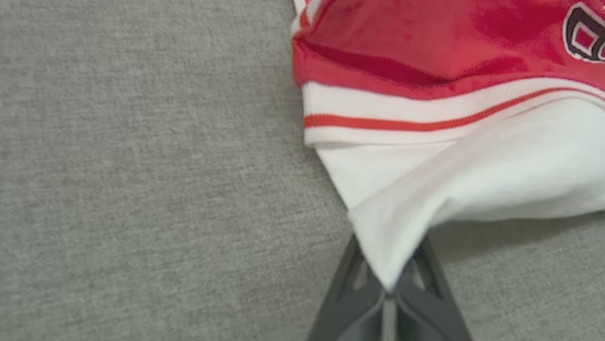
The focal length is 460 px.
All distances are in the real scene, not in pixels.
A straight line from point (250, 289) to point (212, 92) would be 66mm long.
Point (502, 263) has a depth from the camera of 142mm.
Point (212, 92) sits 152mm from the camera.
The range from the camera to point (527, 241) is 150mm.
